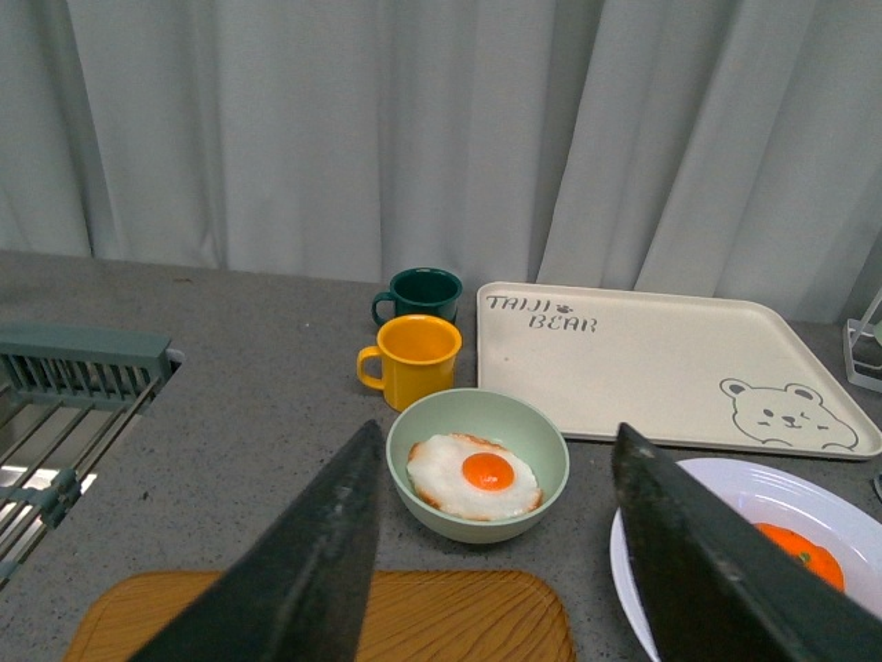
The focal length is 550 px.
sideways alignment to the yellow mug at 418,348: left: 1.2 in
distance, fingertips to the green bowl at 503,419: 14.4 in
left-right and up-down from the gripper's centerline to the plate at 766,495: right: 9.7 in / down: 10.0 in
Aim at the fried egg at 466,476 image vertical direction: down
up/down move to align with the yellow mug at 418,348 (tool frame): down: 8.3 in
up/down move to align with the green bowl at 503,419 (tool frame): down: 8.8 in
